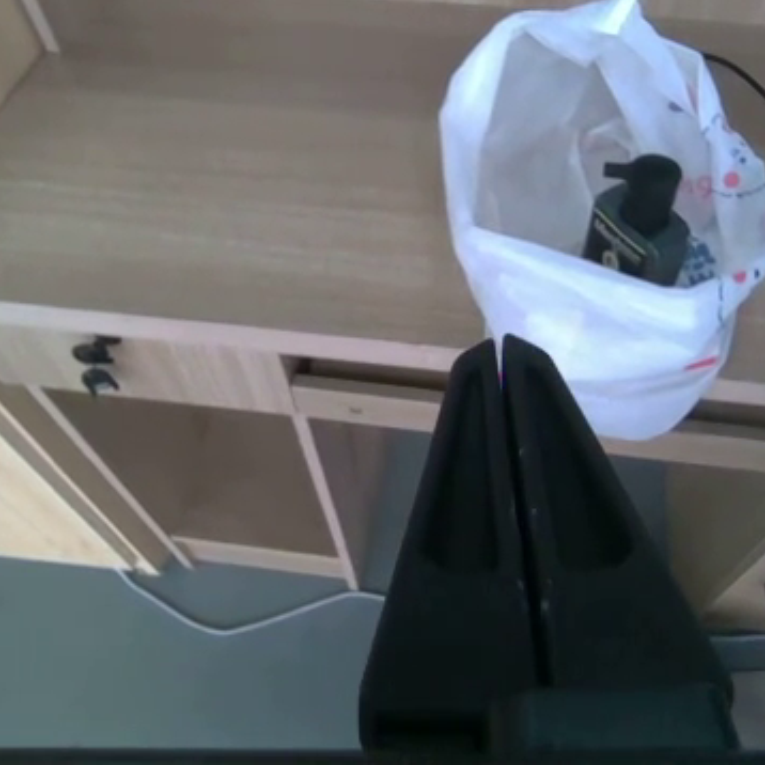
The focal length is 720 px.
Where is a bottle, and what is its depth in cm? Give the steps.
Pixel: (639, 231)
Edge pixels: (594, 203), (687, 227)
Apparent size = sqrt((687 - 594)**2 + (227 - 203)**2) = 96 px
Physical size ~ 6.1 cm
Distance from the camera = focal length * physical size / apparent size = 720 * 6.1 / 96 = 45.8 cm
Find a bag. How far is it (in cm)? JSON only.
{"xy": [580, 92], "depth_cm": 62.4}
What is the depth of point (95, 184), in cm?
62.0
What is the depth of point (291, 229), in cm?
59.0
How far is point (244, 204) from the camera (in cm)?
60.6
